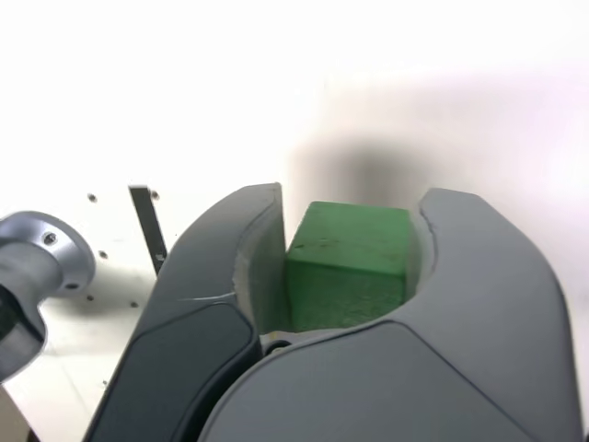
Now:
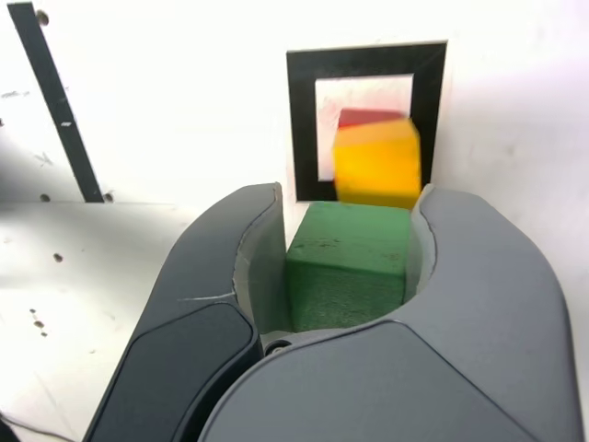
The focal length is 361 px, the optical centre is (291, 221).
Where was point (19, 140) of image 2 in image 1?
[118, 266]
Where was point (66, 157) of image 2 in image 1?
[156, 277]
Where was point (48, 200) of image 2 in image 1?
[135, 305]
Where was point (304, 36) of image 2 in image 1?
hidden
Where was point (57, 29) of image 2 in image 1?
[163, 200]
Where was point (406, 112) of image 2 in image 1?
hidden
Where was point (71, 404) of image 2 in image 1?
out of view
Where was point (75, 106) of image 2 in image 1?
[169, 246]
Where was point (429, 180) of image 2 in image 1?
hidden
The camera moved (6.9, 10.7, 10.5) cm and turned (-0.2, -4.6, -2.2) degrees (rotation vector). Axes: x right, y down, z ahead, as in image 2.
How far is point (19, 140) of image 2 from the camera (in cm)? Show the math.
Same point in image 1: (118, 266)
Lens distortion: small
Without the rotation = (118, 266) rotated by (0.2, 4.6, 2.2) degrees = (151, 257)
Parallax in x = 151 - 19 = 132 px
Pixels from centre = 151 - 291 = -140 px
Depth = (focal length * move right - pixels from centre * move ahead) / parallax = (361 * 6.9 - (-140) * 10.5) / 132 = (2490.9 - (-1470)) / 132 = 3960.9 / 132 = 30.0 cm
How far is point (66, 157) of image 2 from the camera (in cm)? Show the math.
Same point in image 1: (156, 277)
Lens distortion: small
Without the rotation = (156, 277) rotated by (0.2, 4.6, 2.2) degrees = (186, 270)
Parallax in x = 186 - 66 = 120 px
Pixels from centre = 186 - 291 = -105 px
Depth = (focal length * move right - pixels from centre * move ahead) / parallax = (361 * 6.9 - (-105) * 10.5) / 120 = (2490.9 - (-1102.5)) / 120 = 3593.4 / 120 = 29.9 cm
